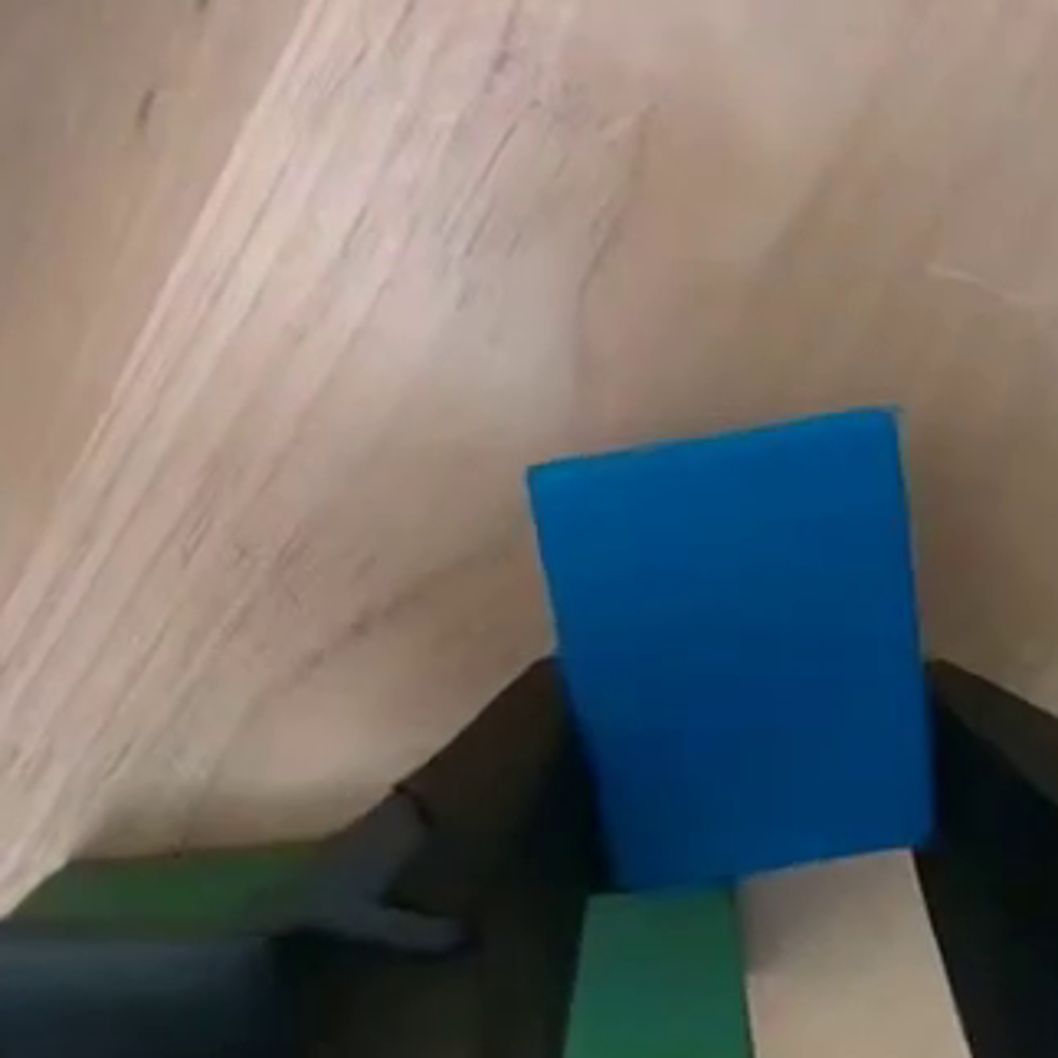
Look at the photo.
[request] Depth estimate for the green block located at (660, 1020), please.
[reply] Somewhere near 9.9 centimetres.
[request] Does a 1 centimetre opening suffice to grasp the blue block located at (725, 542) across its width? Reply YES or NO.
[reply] NO
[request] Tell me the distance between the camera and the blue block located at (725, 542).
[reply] 8.0 centimetres.
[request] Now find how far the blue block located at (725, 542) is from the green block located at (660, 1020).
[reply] Roughly 4.9 centimetres in a straight line.
